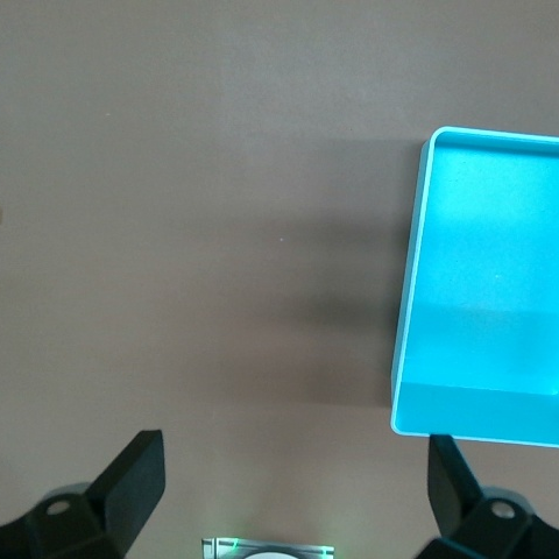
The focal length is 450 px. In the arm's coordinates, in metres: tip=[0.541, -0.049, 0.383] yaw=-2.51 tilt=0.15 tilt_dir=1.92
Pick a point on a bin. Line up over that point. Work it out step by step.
Bin: pixel (514, 291)
Where the gripper would land: (330, 248)
Offset right in the picture ~ 0.221 m
Offset up in the picture ~ -0.055 m
Picture right, in the arm's axes = (cos(yaw), sin(yaw)) = (cos(-2.51), sin(-2.51)) = (-0.807, -0.590)
Picture up, in the arm's axes = (-sin(yaw), cos(yaw)) = (0.590, -0.807)
Move = offset right * picture right + offset up * picture up = 0.221 * (-0.807, -0.590) + (-0.055) * (0.590, -0.807) = (-0.211, -0.086) m
New position = tip + move = (0.541, -0.049) + (-0.211, -0.086) = (0.330, -0.135) m
Distance to move = sqrt((-0.211)**2 + (-0.086)**2) = 0.228 m
Lined up already (within 0.02 m)? 0.228 >= 0.02, so no
